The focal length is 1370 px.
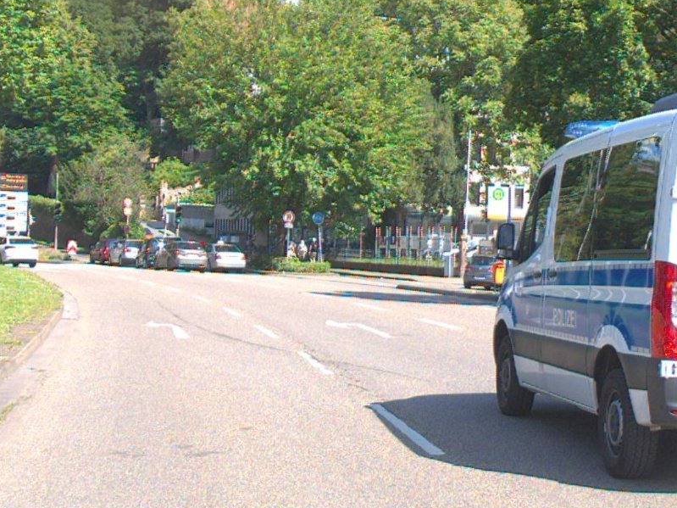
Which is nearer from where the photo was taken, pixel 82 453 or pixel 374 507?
pixel 374 507

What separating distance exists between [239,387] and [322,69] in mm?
55183

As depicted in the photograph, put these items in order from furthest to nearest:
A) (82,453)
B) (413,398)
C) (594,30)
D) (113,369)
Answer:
1. (594,30)
2. (113,369)
3. (413,398)
4. (82,453)

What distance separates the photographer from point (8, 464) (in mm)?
9259

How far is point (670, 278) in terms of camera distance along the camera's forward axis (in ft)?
26.9

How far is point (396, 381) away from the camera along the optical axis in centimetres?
1480

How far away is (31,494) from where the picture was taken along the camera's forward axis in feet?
27.0

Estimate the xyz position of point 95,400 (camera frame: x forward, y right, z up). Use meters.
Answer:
(13.07, -2.31, -1.33)

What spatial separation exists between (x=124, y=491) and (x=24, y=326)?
43.4 feet

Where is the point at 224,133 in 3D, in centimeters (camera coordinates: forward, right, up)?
(7132, -593, 595)

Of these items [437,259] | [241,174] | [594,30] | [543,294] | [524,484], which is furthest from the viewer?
[437,259]

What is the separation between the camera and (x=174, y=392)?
13838 mm

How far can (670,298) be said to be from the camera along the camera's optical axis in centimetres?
815

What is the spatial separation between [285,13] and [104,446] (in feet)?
205

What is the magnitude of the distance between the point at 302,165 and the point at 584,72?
35.3 meters

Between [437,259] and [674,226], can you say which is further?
[437,259]

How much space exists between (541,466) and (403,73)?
226ft

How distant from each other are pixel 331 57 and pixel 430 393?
59.6m

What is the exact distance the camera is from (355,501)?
8100 mm

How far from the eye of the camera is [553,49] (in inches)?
1314

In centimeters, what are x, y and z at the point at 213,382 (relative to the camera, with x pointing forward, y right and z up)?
(1471, -133, -131)

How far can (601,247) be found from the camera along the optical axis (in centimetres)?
969

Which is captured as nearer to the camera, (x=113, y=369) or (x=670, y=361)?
(x=670, y=361)
